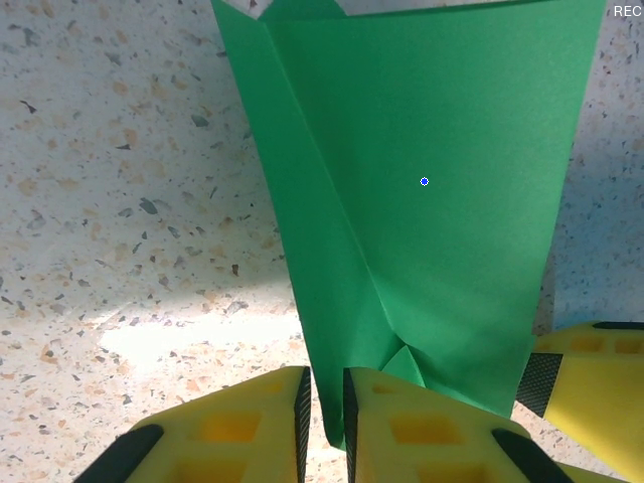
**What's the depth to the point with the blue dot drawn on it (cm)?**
10

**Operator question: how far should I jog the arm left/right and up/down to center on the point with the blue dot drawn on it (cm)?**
2 to the right; 4 up

